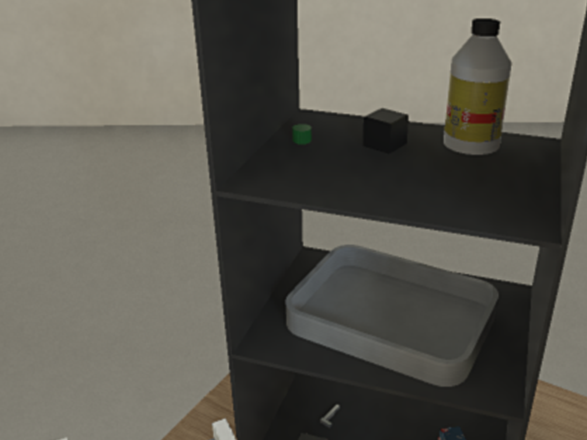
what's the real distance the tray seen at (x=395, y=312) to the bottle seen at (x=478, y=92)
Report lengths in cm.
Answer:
30
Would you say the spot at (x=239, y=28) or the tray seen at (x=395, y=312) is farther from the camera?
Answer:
tray seen at (x=395, y=312)
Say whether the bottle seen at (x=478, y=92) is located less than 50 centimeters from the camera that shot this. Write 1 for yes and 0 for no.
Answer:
0
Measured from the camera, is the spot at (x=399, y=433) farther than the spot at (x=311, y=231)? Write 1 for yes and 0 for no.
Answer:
0
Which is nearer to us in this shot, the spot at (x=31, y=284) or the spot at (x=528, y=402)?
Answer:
spot at (x=528, y=402)
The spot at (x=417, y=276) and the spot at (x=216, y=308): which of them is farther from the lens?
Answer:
spot at (x=216, y=308)
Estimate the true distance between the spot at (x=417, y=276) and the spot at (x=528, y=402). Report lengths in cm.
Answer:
25
